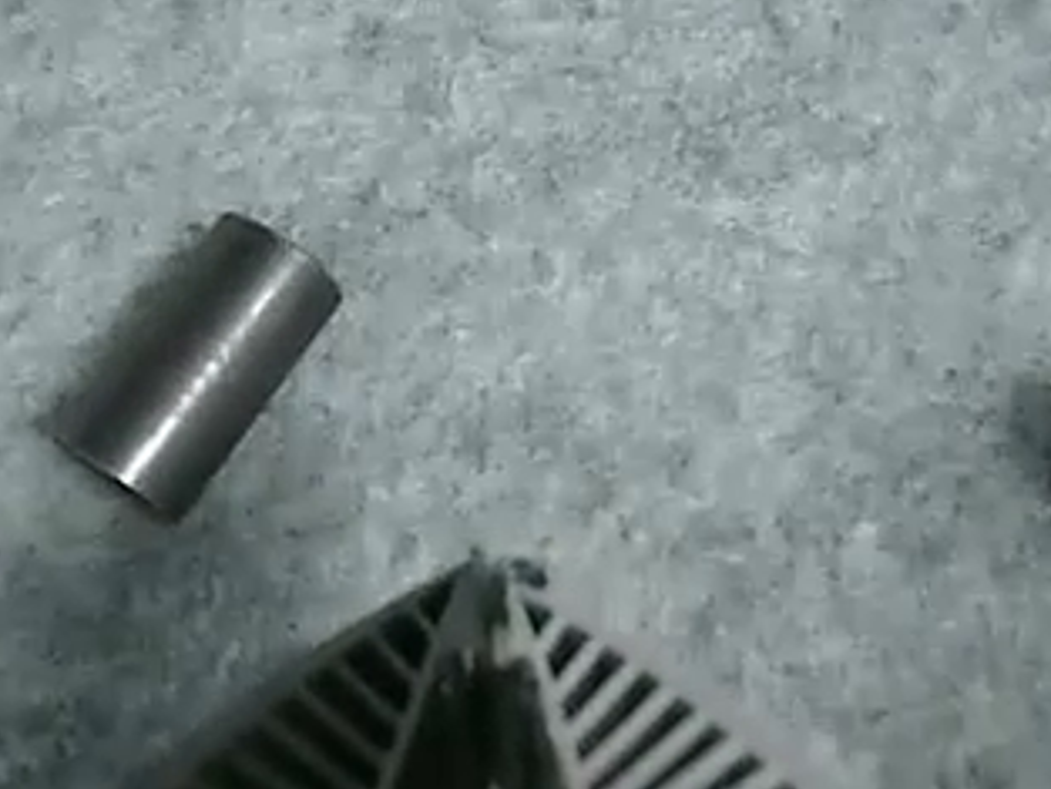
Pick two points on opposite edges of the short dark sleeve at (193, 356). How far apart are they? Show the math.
True span: about 3.4 cm
Opposite edges: (104, 478), (284, 235)
Span in the image = sqrt((284 - 104)^2 + (478 - 235)^2) = 302 px
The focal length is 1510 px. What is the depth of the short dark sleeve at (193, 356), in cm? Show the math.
Distance from the camera = focal length * true span / span in the image = 1510 * 3.4 / 302 = 17.0 cm
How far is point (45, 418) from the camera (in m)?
0.185
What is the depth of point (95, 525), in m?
0.180
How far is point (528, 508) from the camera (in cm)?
17.7
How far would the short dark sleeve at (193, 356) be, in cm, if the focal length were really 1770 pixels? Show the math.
Distance from the camera = focal length * true span / span in the image = 1770 * 3.4 / 302 = 19.9 cm
